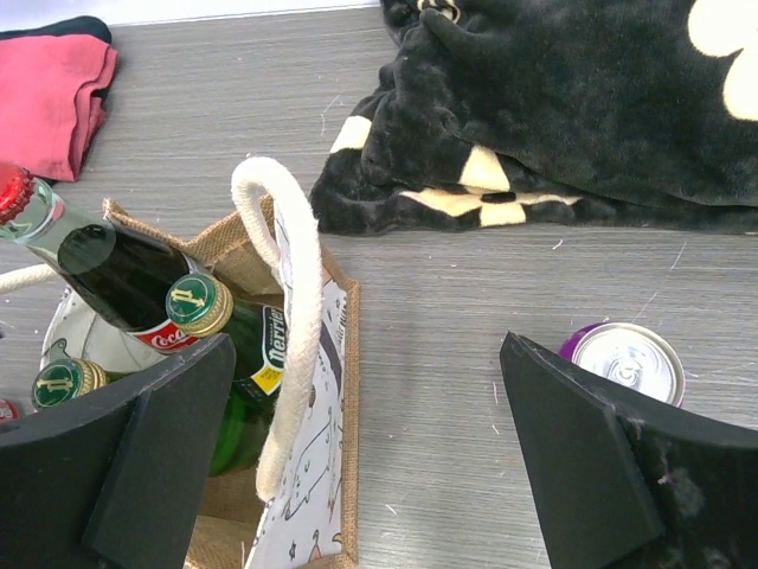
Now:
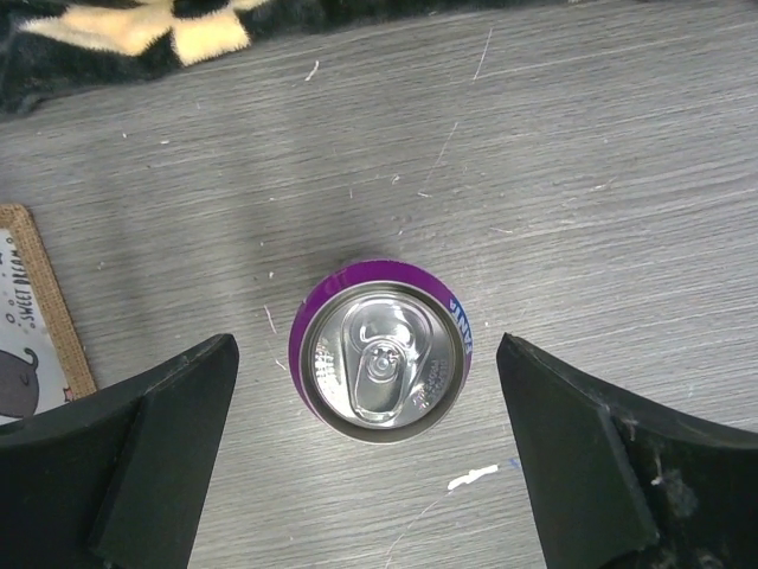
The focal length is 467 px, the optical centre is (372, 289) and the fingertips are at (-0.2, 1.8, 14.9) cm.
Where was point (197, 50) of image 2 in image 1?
[493, 219]
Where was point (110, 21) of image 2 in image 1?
[444, 198]
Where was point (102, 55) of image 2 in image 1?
[438, 212]
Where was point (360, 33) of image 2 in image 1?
[593, 229]
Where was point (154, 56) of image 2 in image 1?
[466, 218]
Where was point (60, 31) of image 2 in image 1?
[419, 198]
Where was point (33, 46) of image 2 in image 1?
[405, 201]
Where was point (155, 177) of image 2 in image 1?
[441, 283]
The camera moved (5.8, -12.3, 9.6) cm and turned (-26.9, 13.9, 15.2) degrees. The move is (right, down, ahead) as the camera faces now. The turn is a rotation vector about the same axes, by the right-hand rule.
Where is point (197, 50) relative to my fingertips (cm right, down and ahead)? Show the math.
Match in image 1: (493, 219)
Lens distortion: small
With the camera's turn undone = (493, 219) rotated by (26.9, -13.9, -15.2) degrees = (330, -57)
Parallax in x = 330 − 197 = 133 px
Pixels from centre = 330 − 372 = -42 px
Depth = (focal length × move right − pixels from centre × move ahead) / parallax = (467 × 5.8 − (-42) × 9.6) / 133 = (2708.6 − (-403.2)) / 133 = 3111.8 / 133 = 23.4 cm
Right of the camera ≈ -8.9 cm
Down from the camera ≈ -12.2 cm
Offset = (right, down, depth) − fingertips = (-8.9, -12.2, 23.4) − (-0.2, 1.8, 14.9) = (-8.7, -14.0, 8.5) cm
Is that point where the fingertips would close? no
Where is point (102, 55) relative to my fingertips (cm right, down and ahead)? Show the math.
Match in image 1: (438, 212)
Lens distortion: small
With the camera's turn undone = (438, 212) rotated by (26.9, -13.9, -15.2) degrees = (263, -55)
Parallax in x = 263 − 102 = 161 px
Pixels from centre = 263 − 372 = -109 px
Depth = (focal length × move right − pixels from centre × move ahead) / parallax = (467 × 5.8 − (-109) × 9.6) / 161 = (2708.6 − (-1046.4)) / 161 = 3755 / 161 = 23.3 cm
Right of the camera ≈ -13.6 cm
Down from the camera ≈ -11.8 cm
Offset = (right, down, depth) − fingertips = (-13.6, -11.8, 23.3) − (-0.2, 1.8, 14.9) = (-13.4, -13.6, 8.4) cm
Is that point where the fingertips would close? no
